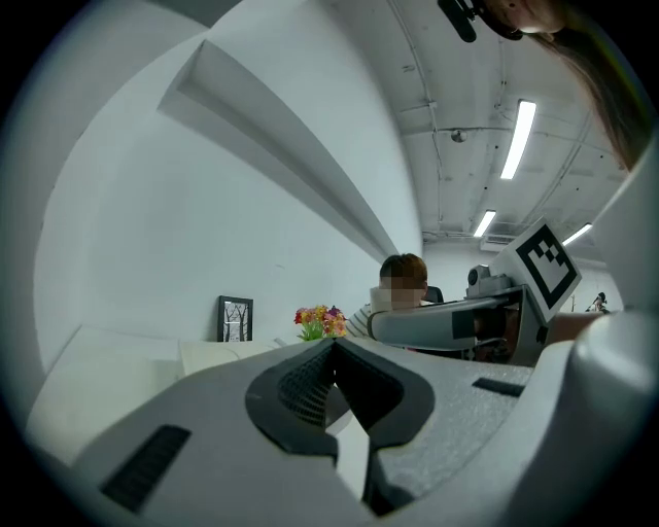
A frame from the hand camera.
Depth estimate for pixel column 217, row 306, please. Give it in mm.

406 millimeters

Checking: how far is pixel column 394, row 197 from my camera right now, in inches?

53.1 inches

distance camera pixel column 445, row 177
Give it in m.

2.317 meters

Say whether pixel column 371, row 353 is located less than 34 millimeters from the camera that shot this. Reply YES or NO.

NO

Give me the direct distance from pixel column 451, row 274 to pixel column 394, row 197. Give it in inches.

162.4 inches

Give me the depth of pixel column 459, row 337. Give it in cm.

8.0 centimeters

